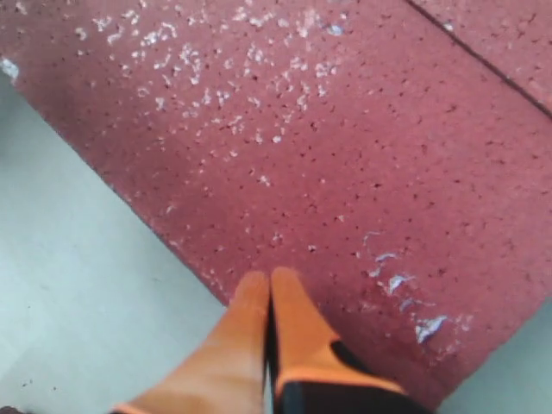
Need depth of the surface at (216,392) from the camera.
Around 6.3 cm.
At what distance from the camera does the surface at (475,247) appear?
Around 13.4 cm.
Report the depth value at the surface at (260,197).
Around 14.7 cm.
